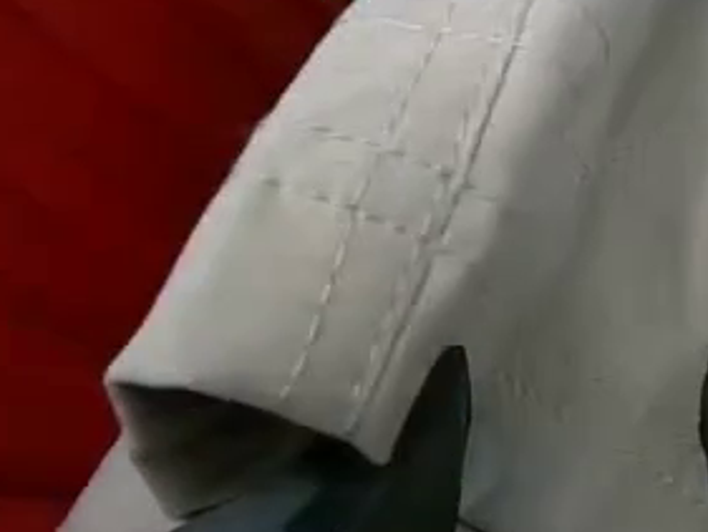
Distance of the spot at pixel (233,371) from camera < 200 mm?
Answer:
Yes.
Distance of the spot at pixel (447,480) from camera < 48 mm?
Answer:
No.
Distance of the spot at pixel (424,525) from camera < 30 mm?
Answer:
No.
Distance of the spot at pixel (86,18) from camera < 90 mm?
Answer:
No.
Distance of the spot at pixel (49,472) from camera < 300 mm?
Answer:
Yes.
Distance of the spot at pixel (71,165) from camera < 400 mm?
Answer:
Yes.
